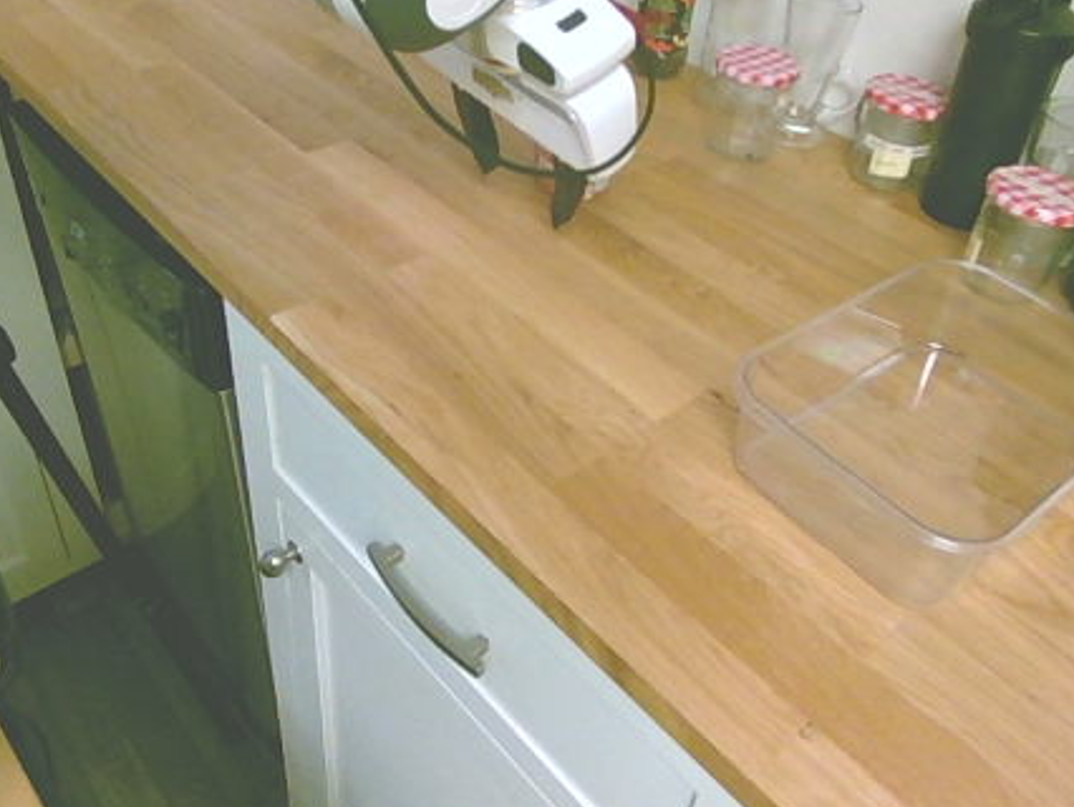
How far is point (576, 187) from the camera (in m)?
0.723
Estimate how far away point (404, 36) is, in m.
0.516
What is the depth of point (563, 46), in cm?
59.5
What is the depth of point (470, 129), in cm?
76.9
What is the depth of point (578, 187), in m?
0.726
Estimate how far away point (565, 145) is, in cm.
65.9
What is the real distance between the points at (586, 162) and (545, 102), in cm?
4.8
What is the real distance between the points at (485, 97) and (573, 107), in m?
0.113
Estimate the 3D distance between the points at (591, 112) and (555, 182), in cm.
11.0
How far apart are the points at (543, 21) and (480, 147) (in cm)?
18.9
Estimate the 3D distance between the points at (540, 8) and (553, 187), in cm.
15.6
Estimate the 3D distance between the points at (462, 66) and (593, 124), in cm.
13.7
